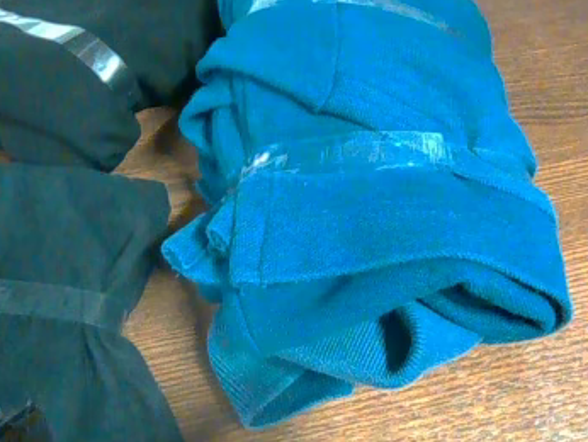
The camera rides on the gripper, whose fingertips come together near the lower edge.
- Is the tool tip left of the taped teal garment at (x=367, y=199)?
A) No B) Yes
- B
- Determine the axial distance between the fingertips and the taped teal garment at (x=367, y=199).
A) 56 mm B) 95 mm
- B
